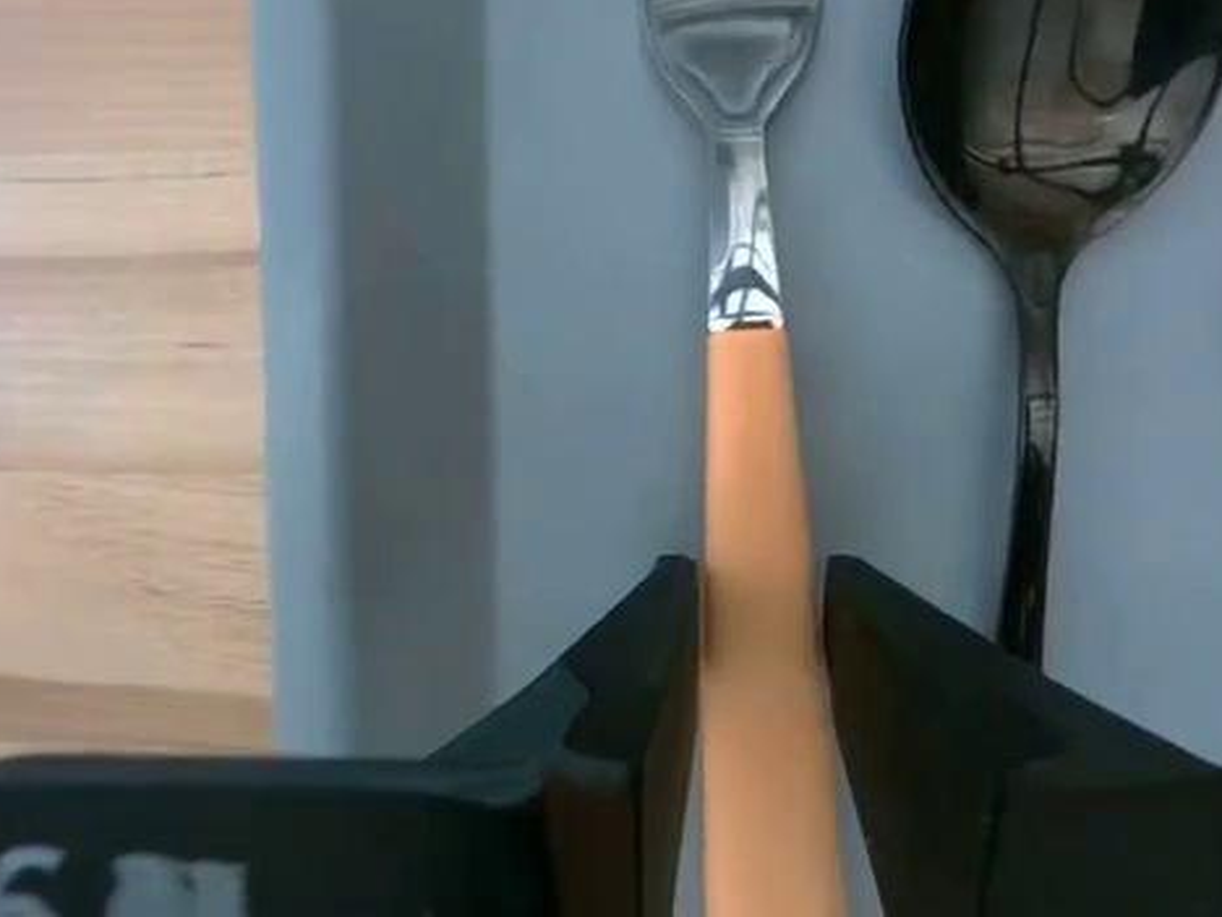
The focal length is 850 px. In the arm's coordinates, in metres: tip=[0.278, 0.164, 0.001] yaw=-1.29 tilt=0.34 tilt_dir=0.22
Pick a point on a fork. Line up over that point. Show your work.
Fork: at (745, 448)
Going straight down, the gripper lands at: (754, 603)
Gap right in the image ≈ -0.001 m
Gap up in the image ≈ 0.020 m
Image right, in the arm's axes = (cos(yaw), sin(yaw)) = (cos(-1.29), sin(-1.29)) = (0.277, -0.961)
Image up, in the arm's axes = (-sin(yaw), cos(yaw)) = (0.961, 0.277)
Move = gap right × image right + gap up × image up = -0.001 × (0.277, -0.961) + 0.020 × (0.961, 0.277) = (0.019, 0.007) m
Goal = tip + move = (0.278, 0.164) + (0.019, 0.007) = (0.297, 0.171) m
Length of the move = √(0.019² + 0.007²) = 0.02025 m
Lined up to begin with (within 0.02 m)? 0.02025 ≥ 0.02, so no
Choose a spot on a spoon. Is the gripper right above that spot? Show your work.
Spoon: at (1048, 265)
Going straight down, the gripper lands at: (754, 603)
Gap right in the image ≈ 0.039 m
Gap up in the image ≈ 0.044 m
Image right, in the arm's axes = (cos(yaw), sin(yaw)) = (cos(-1.29), sin(-1.29)) = (0.277, -0.961)
Image up, in the arm's axes = (-sin(yaw), cos(yaw)) = (0.961, 0.277)
Move = gap right × image right + gap up × image up = 0.039 × (0.277, -0.961) + 0.044 × (0.961, 0.277) = (0.053, -0.025) m
Goal = tip + move = (0.278, 0.164) + (0.053, -0.025) = (0.331, 0.139) m
Length of the move = √(0.053² + (-0.025)²) = 0.059 m
Lined up (within 0.02 m)? 0.059 ≥ 0.02, so no
